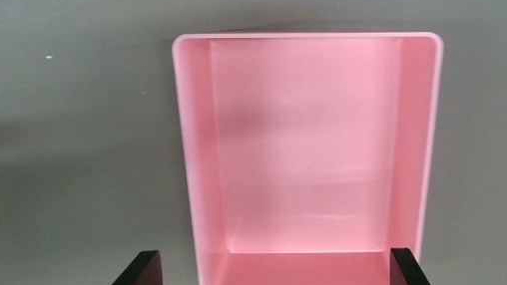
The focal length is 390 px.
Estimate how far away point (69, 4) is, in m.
0.42
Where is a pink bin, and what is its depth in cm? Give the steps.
Pixel: (419, 144)
Edge pixels: (187, 174), (428, 174)
Size in the image = 428 - 187 = 241 px
True size ≈ 24.2 cm
Distance from the camera = focal length × true size / size in the image = 390 × 24.2 / 241 = 39.2 cm
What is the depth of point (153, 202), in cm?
50.5
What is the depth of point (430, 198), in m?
0.51
